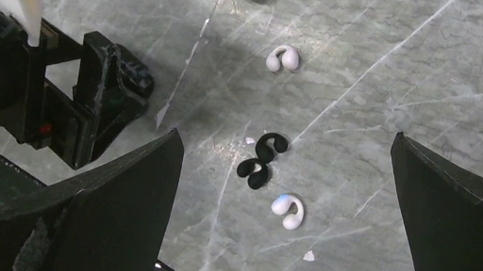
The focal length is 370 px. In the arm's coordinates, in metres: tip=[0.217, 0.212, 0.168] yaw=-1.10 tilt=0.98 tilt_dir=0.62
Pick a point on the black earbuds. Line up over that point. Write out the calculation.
Black earbuds: at (263, 156)
Spot straight below the gripper: (337, 137)
Gap right in the image ~ -0.060 m
Gap up in the image ~ -0.016 m
Image right, in the arm's axes = (cos(yaw), sin(yaw)) = (cos(-1.10), sin(-1.10)) = (0.454, -0.891)
Image up, in the arm's axes = (-sin(yaw), cos(yaw)) = (0.891, 0.454)
Move = gap right * image right + gap up * image up = -0.060 * (0.454, -0.891) + (-0.016) * (0.891, 0.454) = (-0.041, 0.046) m
Target = tip + move = (0.217, 0.212) + (-0.041, 0.046) = (0.176, 0.258) m
Distance to move = sqrt((-0.041)**2 + 0.046**2) = 0.062 m
Lined up before the move (within 0.02 m)? 0.062 >= 0.02, so no
